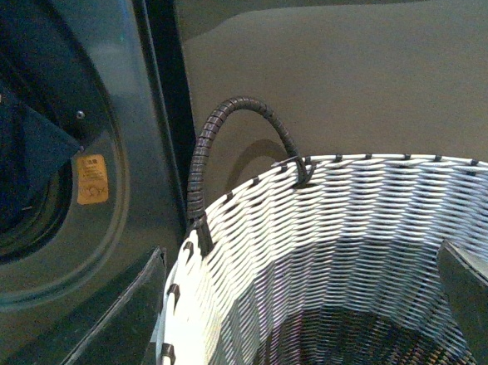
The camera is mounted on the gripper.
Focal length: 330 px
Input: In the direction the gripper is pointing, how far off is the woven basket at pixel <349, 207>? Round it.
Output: Something like 24 centimetres.
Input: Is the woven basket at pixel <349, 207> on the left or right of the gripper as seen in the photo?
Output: Going by the photo, right.
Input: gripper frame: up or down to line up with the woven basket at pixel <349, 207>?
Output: The gripper should go down.
